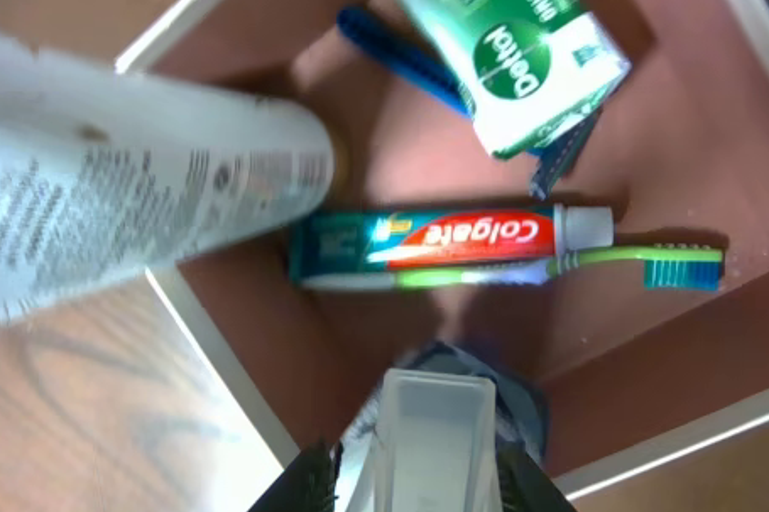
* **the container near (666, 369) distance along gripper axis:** 10.9 centimetres.
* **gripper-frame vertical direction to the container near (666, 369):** Down.
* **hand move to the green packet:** 4.5 centimetres right, 6.3 centimetres up and 14.6 centimetres forward.
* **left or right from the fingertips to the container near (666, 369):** Right.
